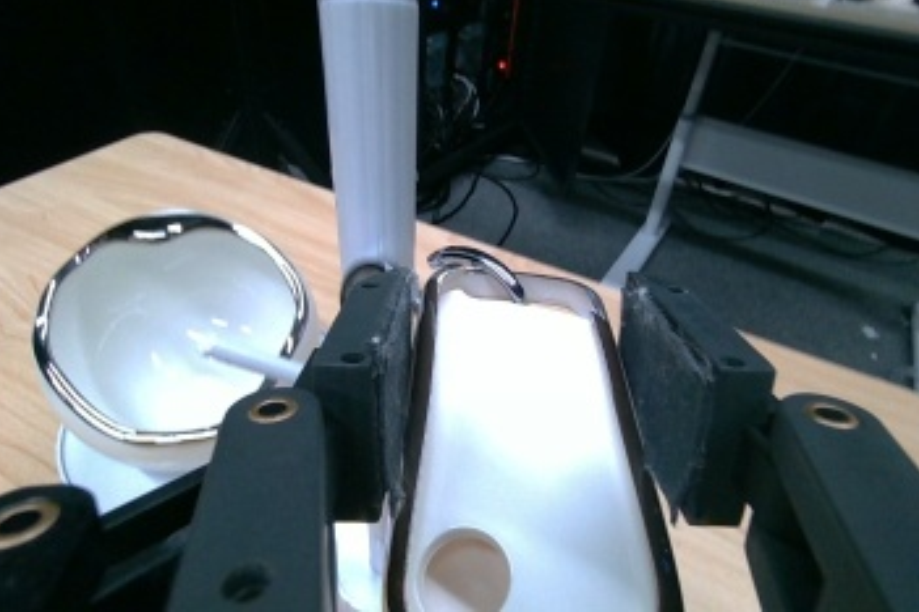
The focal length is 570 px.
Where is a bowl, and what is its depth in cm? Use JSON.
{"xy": [179, 281], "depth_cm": 31.8}
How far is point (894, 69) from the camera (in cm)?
83.4
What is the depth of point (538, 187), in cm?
193.8
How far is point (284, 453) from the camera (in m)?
0.06
